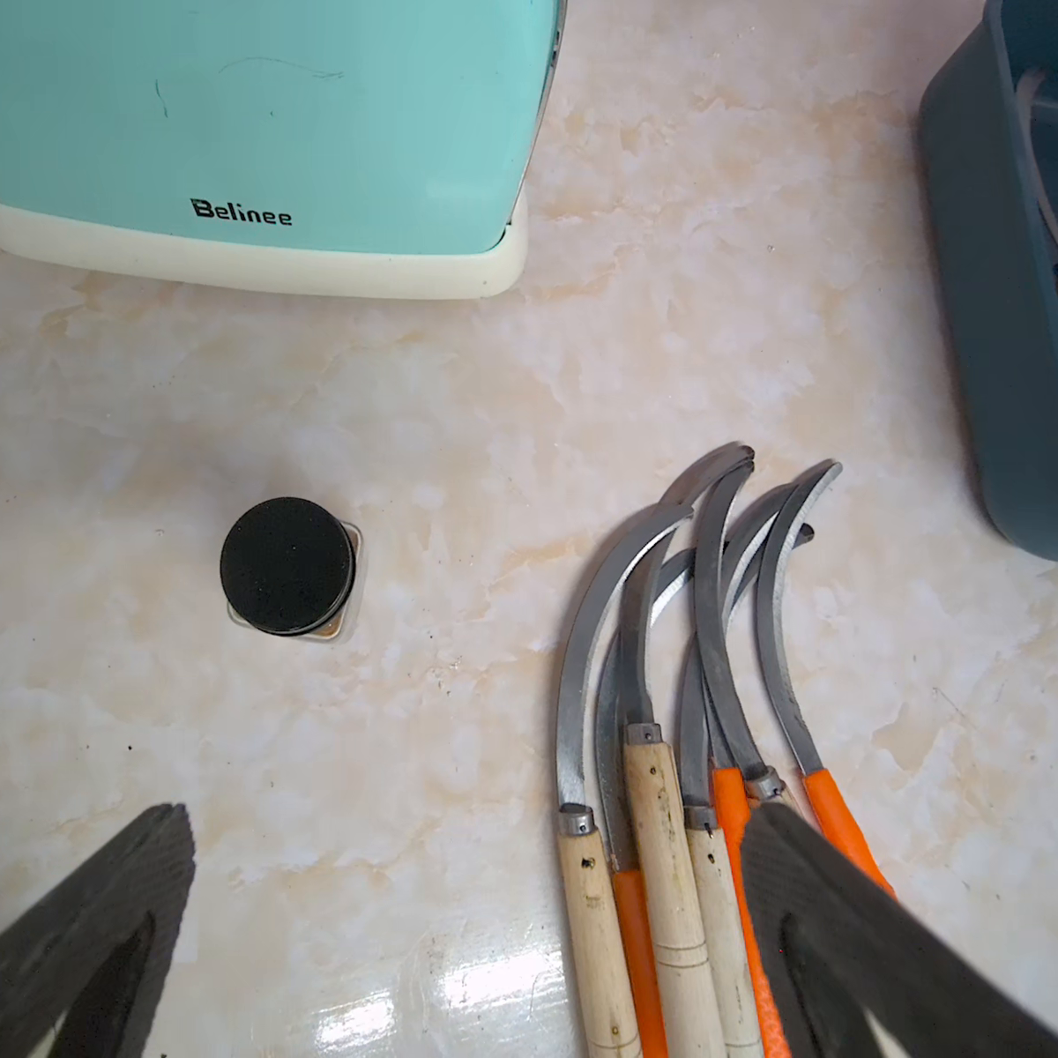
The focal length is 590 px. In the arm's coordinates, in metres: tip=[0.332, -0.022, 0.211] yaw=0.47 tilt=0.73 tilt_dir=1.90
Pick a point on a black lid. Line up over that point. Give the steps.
Black lid: at (286, 563)
Spot straight below the gripper: (407, 727)
Error right in the image ≈ -0.045 m
Error up in the image ≈ 0.057 m
Image right, in the arm's axes = (cos(yaw), sin(yaw)) = (cos(0.47), sin(0.47)) = (0.892, 0.453)
Image up, in the arm's axes = (-sin(yaw), cos(yaw)) = (-0.453, 0.892)
Move = error right × image right + error up × image up = -0.045 × (0.892, 0.453) + 0.057 × (-0.453, 0.892) = (-0.066, 0.030) m
Target = tip + move = (0.332, -0.022) + (-0.066, 0.030) = (0.266, 0.008) m
Distance to move = √((-0.066)² + 0.030²) = 0.072 m
Lined up already (within 0.02 m)? 0.072 ≥ 0.02, so no
